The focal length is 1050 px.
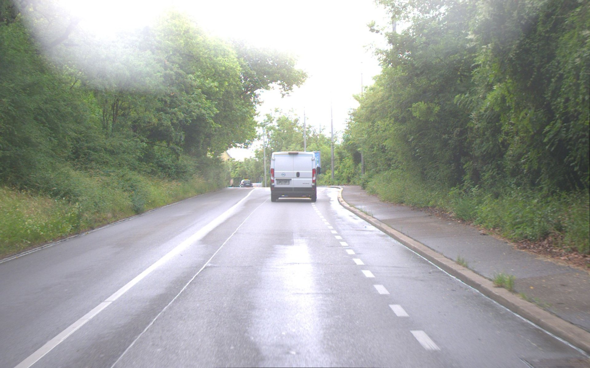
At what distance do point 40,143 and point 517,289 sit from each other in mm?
19992

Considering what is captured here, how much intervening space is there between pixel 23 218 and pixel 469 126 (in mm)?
12687

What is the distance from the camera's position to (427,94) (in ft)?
89.5

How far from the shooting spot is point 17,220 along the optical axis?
21.8 metres

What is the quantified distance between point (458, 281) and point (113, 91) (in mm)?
27936

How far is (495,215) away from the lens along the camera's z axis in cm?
2297

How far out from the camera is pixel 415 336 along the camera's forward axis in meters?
9.32

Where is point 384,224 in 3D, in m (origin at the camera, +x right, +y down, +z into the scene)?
(2.35, 1.14, 27.12)

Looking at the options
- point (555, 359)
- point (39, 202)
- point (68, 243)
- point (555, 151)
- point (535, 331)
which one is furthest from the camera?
point (39, 202)

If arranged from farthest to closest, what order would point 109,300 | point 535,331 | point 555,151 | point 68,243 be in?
point 68,243, point 555,151, point 109,300, point 535,331

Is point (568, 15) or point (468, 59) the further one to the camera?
point (468, 59)

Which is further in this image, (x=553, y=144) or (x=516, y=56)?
(x=553, y=144)

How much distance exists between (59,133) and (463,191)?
12.8 meters

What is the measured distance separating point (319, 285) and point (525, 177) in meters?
11.9

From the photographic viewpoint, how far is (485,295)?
12563mm

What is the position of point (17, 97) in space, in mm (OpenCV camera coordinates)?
(-7006, -2111, 26787)

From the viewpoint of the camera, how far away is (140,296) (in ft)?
40.4

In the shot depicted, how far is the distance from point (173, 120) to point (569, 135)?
1415 inches

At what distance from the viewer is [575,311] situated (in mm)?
10269

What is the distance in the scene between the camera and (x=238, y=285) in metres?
13.4

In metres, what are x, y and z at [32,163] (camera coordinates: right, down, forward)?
(-7.07, -0.44, 28.58)

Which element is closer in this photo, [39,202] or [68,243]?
[68,243]

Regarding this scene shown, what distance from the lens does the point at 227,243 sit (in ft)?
68.3
